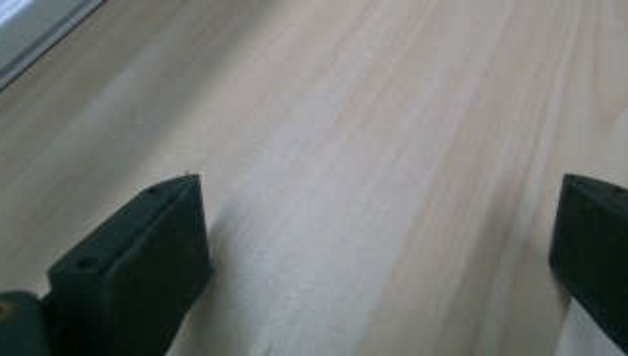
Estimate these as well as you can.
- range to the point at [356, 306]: 9.7 centimeters
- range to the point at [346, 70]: 12.9 centimeters
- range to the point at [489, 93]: 12.3 centimeters
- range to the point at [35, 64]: 13.4 centimeters
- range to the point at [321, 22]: 13.9 centimeters
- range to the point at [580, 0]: 14.0 centimeters
